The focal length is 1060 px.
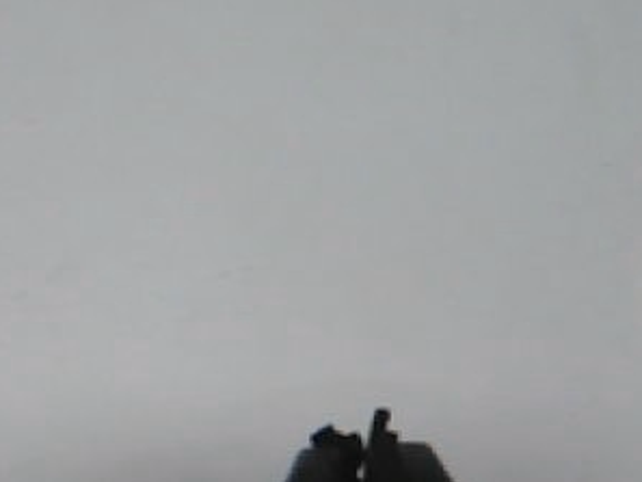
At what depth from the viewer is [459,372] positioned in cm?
31.1

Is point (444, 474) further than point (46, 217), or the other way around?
point (46, 217)

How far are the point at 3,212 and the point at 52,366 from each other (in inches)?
1.82

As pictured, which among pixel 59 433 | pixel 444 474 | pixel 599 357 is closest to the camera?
pixel 444 474

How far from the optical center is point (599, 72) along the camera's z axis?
33.6cm

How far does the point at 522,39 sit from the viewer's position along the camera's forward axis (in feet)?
1.102

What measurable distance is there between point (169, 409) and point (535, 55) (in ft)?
0.516

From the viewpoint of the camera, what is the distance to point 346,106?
1.065 ft

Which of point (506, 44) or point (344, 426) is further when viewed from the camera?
point (506, 44)

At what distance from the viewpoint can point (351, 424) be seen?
305 mm

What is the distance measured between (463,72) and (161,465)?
15.0 cm

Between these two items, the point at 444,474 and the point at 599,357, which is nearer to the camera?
the point at 444,474

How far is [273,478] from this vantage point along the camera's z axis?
0.979ft

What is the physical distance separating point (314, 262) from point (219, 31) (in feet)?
0.251

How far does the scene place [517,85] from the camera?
332 mm

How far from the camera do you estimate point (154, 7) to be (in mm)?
324

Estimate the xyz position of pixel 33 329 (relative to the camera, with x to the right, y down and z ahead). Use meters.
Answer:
(-0.080, 0.025, 0.300)

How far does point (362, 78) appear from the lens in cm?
32.7

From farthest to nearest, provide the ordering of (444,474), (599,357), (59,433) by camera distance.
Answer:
(599,357) > (59,433) > (444,474)

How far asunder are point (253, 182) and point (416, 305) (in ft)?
0.199

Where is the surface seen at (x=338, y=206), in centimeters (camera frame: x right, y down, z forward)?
(0.5, -1.0, 31.8)

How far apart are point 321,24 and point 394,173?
52 mm

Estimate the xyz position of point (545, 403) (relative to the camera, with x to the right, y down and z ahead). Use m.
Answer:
(0.067, 0.048, 0.311)
